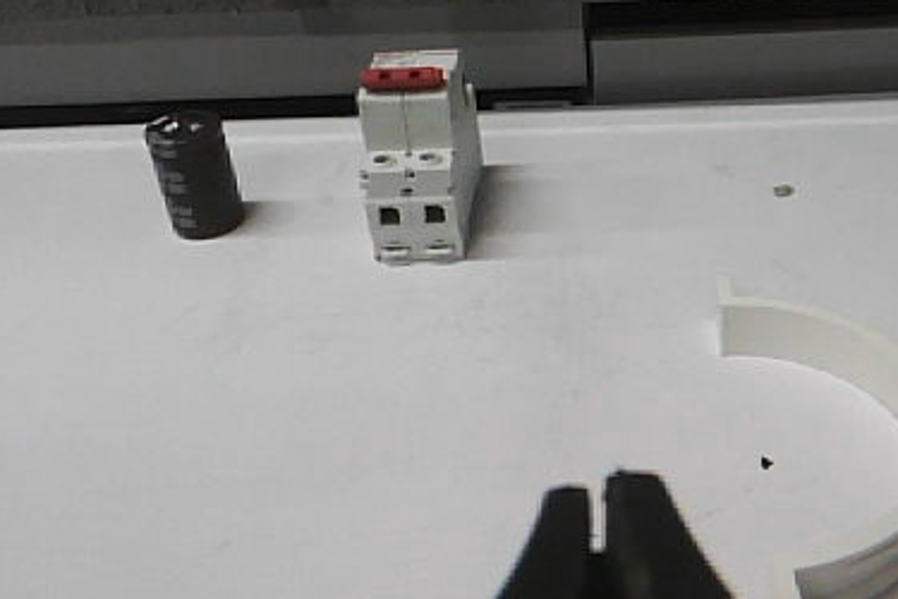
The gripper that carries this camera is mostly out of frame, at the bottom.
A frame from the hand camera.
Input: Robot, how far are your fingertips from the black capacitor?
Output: 394 millimeters.
